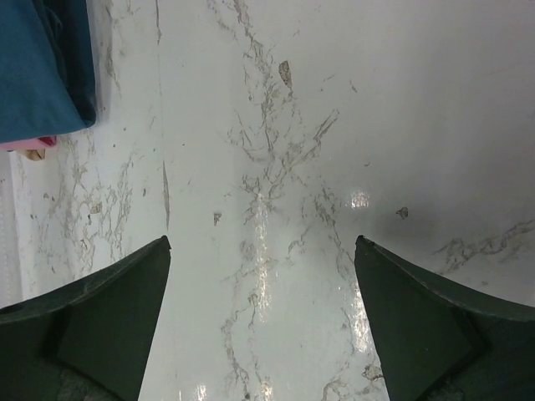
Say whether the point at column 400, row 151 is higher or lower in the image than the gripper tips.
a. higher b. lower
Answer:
a
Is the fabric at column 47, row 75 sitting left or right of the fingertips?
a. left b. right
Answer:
a
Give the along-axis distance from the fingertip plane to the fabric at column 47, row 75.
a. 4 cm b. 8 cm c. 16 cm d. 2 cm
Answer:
c
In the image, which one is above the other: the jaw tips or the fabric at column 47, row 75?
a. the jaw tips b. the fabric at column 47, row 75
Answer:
b
